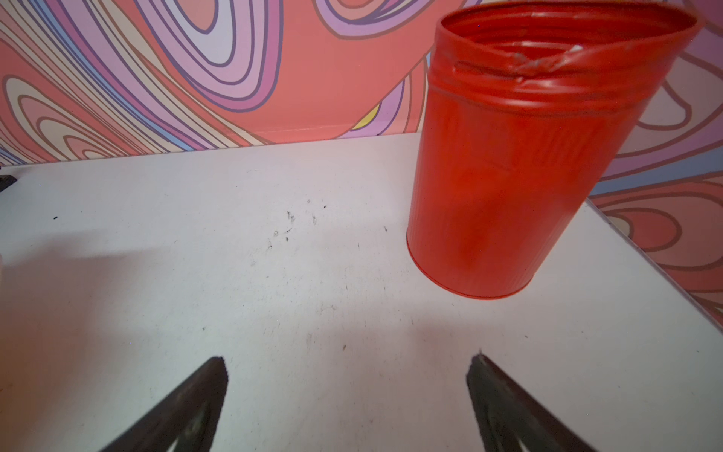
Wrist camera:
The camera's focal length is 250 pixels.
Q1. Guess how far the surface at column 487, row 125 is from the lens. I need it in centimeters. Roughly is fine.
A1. 11

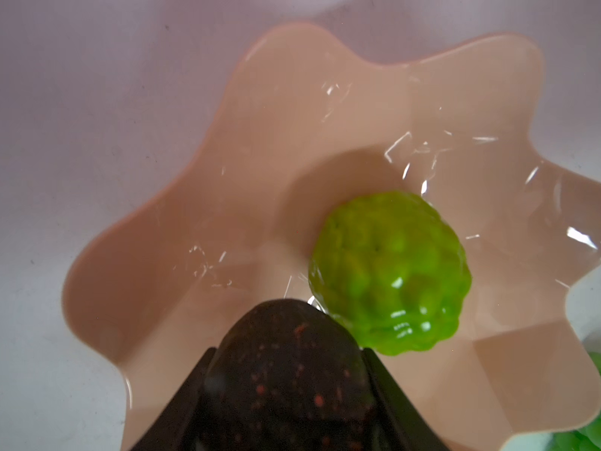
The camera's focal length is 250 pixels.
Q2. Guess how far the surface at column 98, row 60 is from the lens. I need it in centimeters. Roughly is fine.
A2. 12

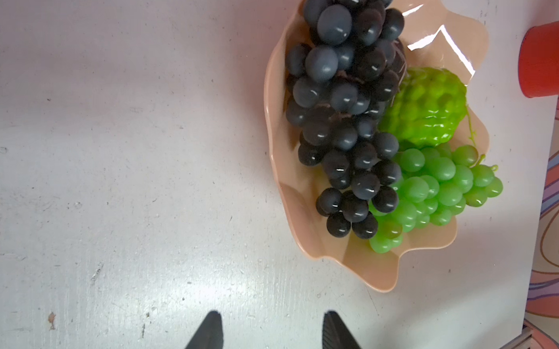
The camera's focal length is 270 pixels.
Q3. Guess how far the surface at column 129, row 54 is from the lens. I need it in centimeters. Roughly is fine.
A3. 17

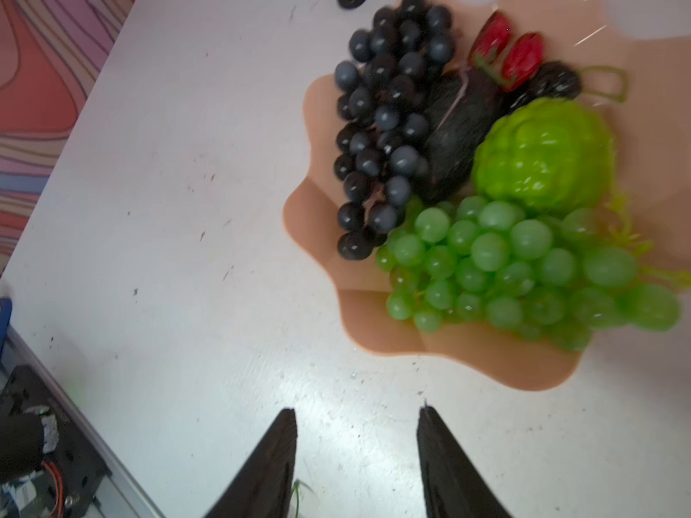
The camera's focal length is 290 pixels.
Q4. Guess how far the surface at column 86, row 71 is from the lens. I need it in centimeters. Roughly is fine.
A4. 49

